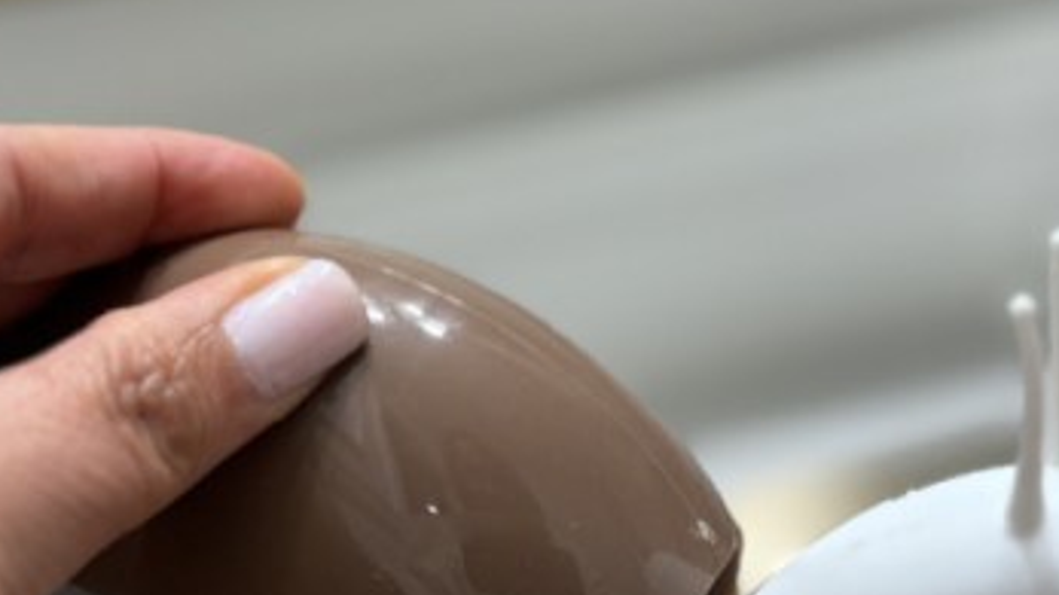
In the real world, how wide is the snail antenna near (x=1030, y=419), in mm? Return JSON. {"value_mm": 4}
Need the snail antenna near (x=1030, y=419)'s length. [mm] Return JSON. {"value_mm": 31}
